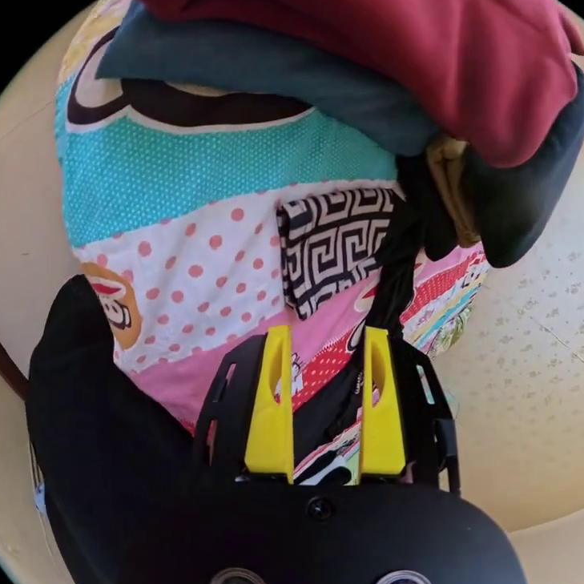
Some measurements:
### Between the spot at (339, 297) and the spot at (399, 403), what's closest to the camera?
The spot at (399, 403).

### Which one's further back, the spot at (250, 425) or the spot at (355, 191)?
The spot at (355, 191) is deeper.

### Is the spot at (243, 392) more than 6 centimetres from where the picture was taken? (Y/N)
Y.

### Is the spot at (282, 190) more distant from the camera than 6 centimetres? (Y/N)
Y.

